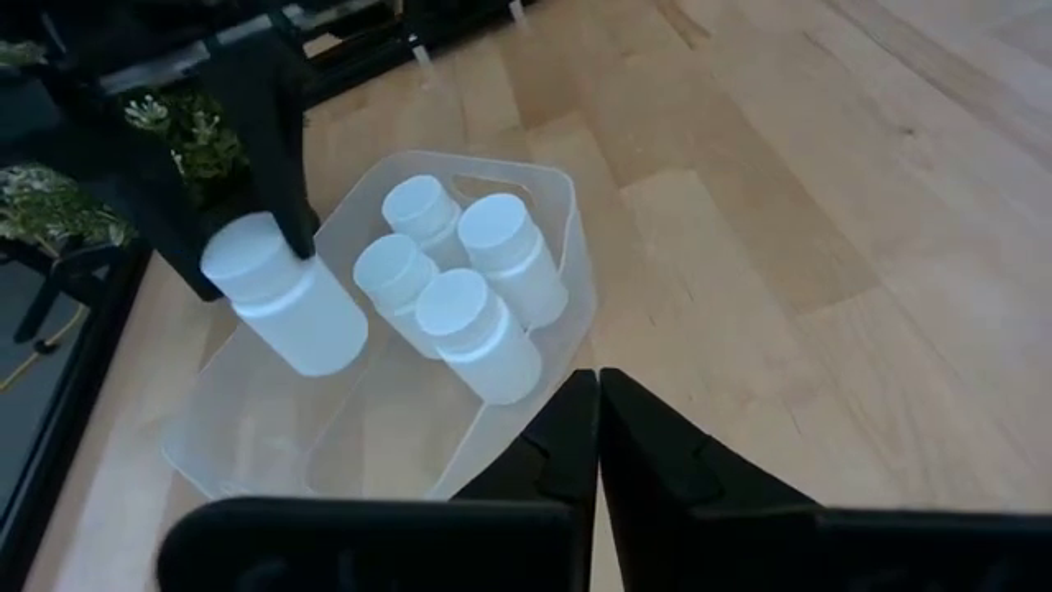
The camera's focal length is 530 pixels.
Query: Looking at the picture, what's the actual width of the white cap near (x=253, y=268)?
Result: Maybe 3.1 centimetres.
